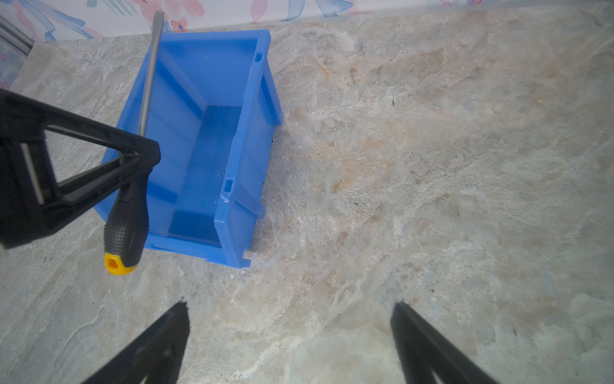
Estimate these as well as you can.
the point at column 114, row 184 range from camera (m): 0.144
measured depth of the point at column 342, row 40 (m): 0.360
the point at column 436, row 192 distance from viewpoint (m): 0.268
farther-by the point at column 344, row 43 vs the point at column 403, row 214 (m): 0.090
